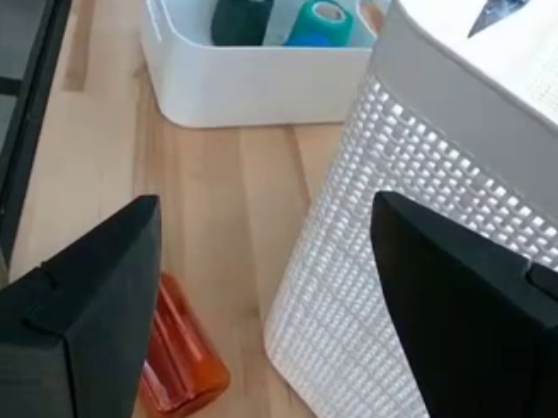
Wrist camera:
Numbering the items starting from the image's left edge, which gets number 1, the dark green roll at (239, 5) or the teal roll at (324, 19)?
the dark green roll
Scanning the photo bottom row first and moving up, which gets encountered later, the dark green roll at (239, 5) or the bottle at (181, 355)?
the dark green roll
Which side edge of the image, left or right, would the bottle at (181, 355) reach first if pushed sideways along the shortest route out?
left
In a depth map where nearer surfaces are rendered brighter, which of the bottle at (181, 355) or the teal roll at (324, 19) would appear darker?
the teal roll
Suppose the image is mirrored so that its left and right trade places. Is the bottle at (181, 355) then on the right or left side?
right
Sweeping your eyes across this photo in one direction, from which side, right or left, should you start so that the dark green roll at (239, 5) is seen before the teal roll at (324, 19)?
left
